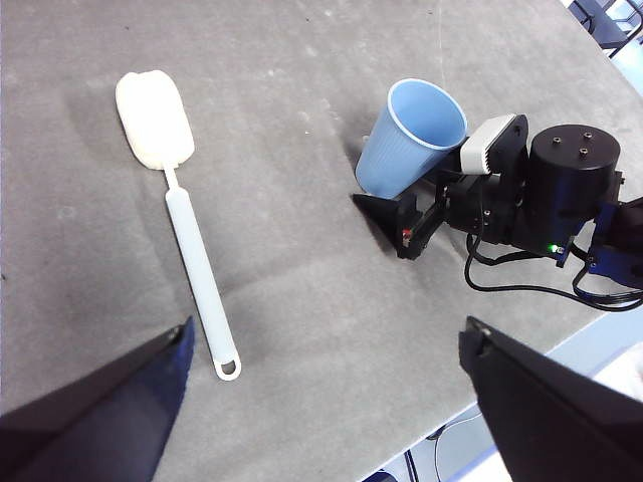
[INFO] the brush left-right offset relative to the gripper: Left by 11.0 cm.
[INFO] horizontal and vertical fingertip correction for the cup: Right by 6.7 cm; up by 2.0 cm.
